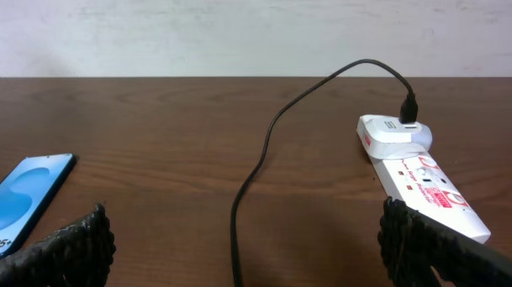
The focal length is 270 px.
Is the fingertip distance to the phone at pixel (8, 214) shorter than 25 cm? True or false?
false
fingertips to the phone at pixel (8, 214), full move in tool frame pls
25.5 cm left / 13.2 cm down / 16.0 cm forward
